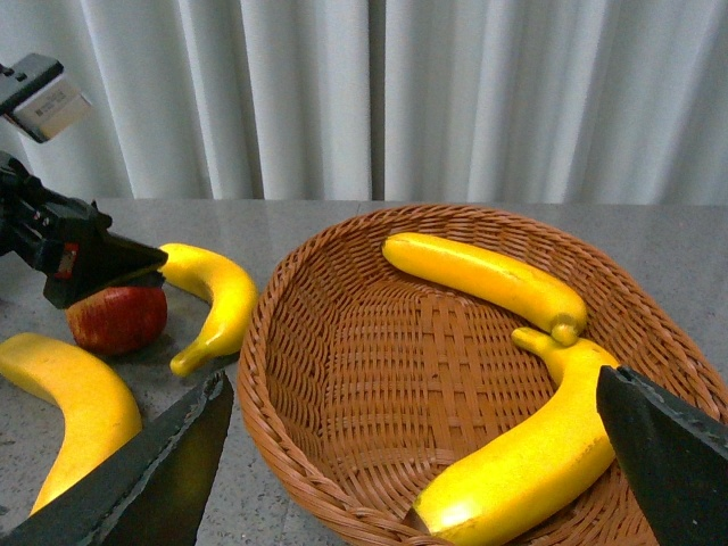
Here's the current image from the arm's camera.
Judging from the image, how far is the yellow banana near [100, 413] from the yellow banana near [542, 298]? approx. 29.4 cm
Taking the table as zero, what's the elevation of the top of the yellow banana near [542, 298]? approx. 5.3 cm
